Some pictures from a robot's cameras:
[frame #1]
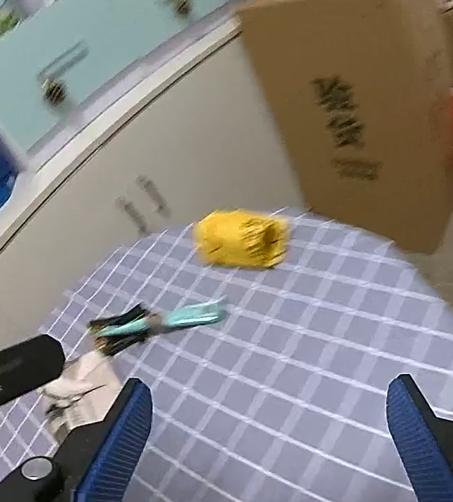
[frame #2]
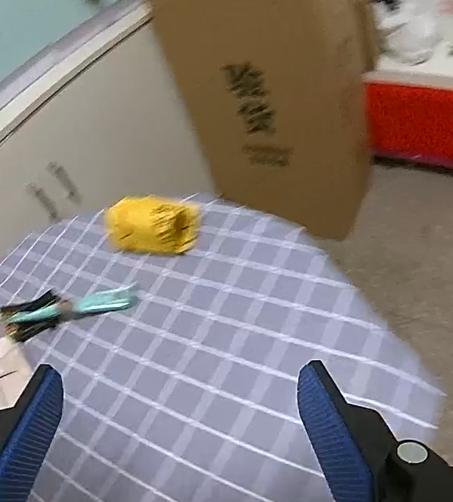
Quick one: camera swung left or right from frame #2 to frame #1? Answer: Left.
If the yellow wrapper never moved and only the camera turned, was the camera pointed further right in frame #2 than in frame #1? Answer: Yes.
